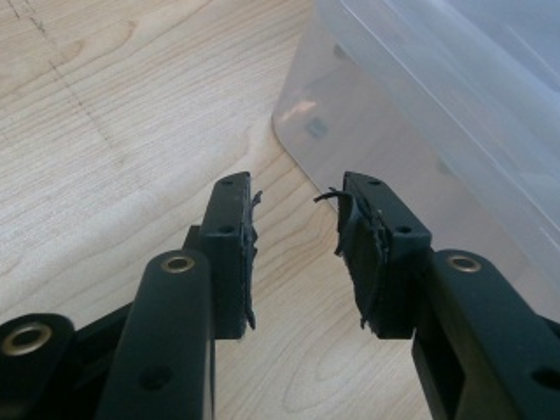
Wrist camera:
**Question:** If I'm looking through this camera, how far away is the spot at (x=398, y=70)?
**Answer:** 13.0 cm

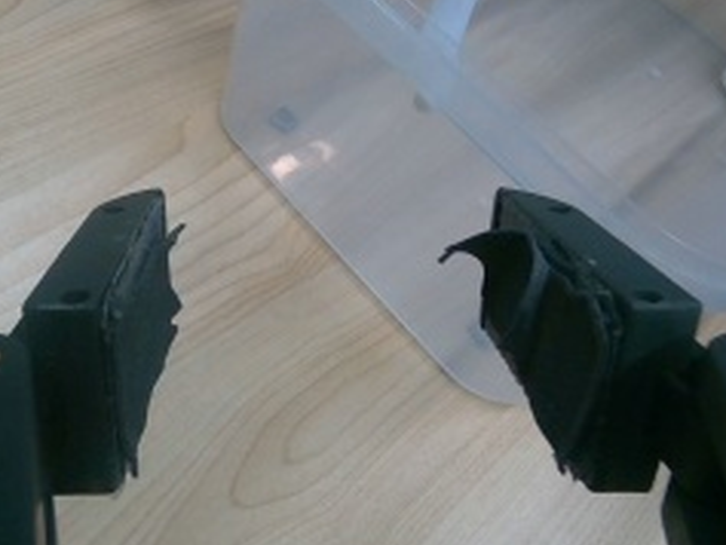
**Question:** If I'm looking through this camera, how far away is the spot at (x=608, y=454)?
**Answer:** 8.7 cm

